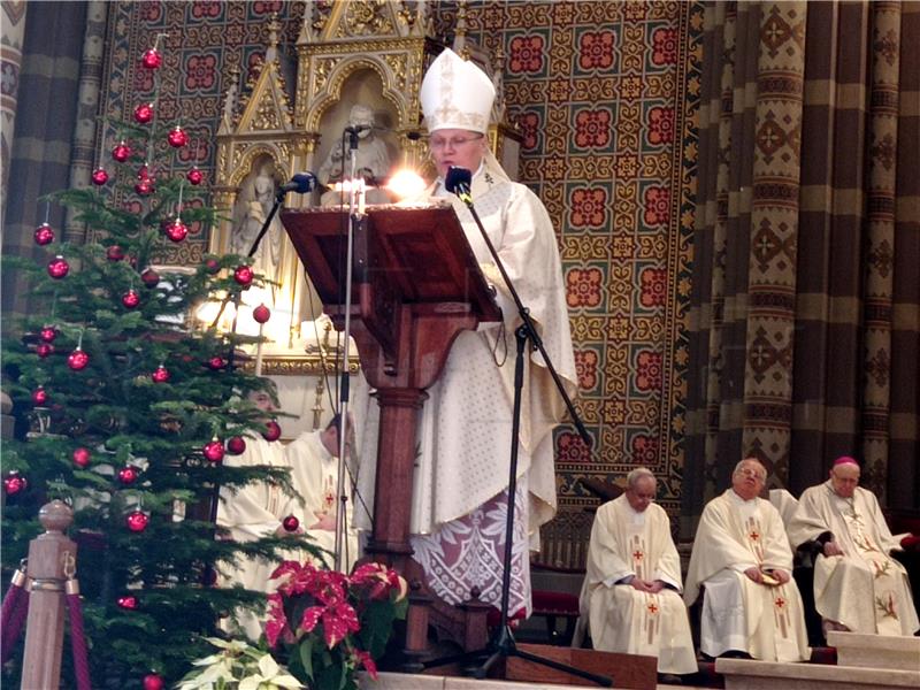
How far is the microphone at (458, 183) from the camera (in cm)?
480.9
